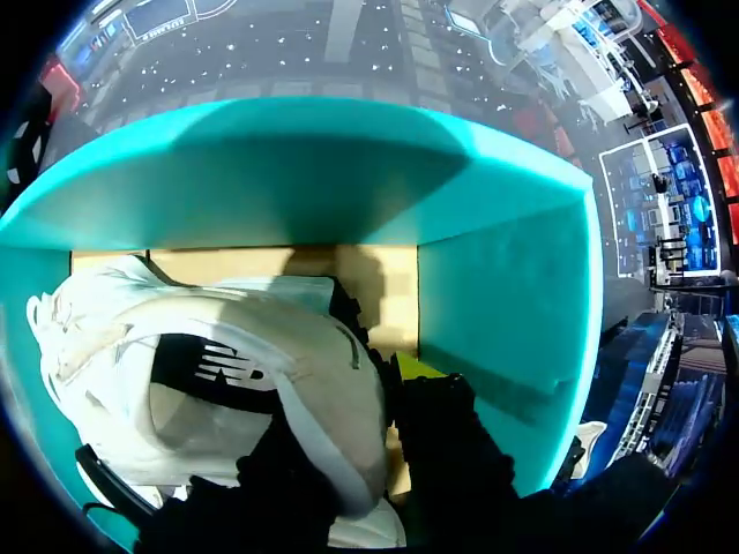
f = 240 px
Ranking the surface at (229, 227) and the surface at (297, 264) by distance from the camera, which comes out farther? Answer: surface at (297, 264)
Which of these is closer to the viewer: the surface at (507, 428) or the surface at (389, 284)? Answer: surface at (507, 428)
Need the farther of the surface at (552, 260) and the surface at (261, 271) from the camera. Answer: surface at (261, 271)
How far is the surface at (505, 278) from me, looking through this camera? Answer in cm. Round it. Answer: 9
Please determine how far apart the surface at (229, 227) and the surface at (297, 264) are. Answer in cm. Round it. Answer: 7
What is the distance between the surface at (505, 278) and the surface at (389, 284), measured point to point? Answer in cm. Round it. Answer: 9
